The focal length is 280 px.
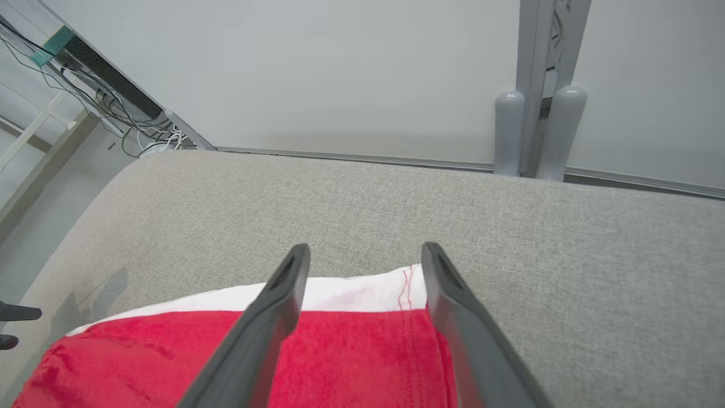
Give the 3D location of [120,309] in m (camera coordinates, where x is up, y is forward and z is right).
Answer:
(-0.101, 0.256, -0.228)

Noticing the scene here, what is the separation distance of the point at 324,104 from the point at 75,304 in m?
0.467

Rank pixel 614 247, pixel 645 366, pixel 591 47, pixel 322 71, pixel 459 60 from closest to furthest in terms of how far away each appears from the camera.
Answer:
1. pixel 645 366
2. pixel 614 247
3. pixel 591 47
4. pixel 459 60
5. pixel 322 71

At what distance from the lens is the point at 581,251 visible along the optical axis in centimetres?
17.8

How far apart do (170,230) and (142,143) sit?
1.500m

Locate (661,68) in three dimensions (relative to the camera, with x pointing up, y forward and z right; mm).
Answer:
(147, 286, 329)

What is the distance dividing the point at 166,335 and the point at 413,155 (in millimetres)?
490

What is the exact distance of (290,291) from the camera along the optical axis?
0.083 meters

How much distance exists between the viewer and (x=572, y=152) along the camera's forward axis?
1.407 feet

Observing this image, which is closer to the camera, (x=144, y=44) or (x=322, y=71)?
(x=322, y=71)

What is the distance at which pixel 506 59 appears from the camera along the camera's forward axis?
34.7 centimetres

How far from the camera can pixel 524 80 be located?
36.4 centimetres

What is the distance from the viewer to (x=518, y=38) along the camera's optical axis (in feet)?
1.053

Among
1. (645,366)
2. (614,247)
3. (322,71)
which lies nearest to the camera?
(645,366)

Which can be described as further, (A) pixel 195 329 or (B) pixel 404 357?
(A) pixel 195 329

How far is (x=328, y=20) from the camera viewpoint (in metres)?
0.393

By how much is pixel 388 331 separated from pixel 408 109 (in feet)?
1.283

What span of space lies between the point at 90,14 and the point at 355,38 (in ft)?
2.167

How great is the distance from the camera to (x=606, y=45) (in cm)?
29.3

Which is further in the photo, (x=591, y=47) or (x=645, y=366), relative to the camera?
(x=591, y=47)

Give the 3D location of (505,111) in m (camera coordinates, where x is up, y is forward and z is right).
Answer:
(0.135, 0.407, 0.213)

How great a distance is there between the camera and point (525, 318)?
165 mm

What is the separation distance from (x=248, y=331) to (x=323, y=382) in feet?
0.426
